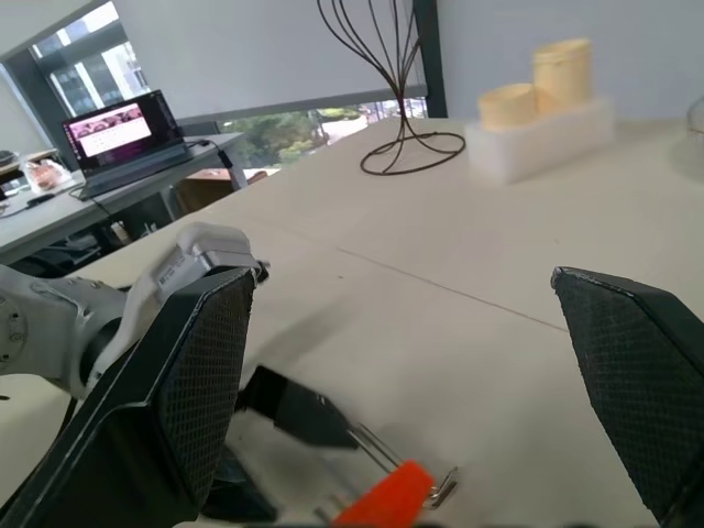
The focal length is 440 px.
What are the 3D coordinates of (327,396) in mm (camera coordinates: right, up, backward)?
(-13, -82, -267)

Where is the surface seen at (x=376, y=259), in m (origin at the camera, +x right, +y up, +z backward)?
(0.027, 0.004, -0.404)

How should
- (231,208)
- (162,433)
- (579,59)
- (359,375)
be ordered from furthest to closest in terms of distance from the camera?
(231,208) → (579,59) → (359,375) → (162,433)

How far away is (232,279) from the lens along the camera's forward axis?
0.294 feet

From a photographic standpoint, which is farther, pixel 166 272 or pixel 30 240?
pixel 30 240

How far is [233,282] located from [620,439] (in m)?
0.079

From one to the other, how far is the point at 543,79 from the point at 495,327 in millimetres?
317

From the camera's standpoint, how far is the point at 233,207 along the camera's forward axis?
66.6 cm

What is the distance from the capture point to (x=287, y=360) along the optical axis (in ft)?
1.030

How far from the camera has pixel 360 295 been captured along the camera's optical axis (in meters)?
0.360

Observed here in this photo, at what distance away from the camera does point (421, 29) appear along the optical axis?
0.808 metres

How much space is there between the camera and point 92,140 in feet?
3.994

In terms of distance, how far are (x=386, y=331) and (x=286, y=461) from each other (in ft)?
0.369

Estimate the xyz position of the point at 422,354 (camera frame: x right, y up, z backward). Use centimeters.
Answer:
(4.8, -5.8, -27.7)

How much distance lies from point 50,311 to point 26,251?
976 millimetres

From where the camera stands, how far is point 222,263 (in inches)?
7.76

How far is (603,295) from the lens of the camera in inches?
3.24

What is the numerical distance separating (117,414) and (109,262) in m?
0.642

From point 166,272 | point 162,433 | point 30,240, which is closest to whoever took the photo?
point 162,433

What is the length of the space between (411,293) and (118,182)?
1.048 meters

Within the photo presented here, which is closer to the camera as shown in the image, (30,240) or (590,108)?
(590,108)

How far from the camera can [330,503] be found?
210 mm
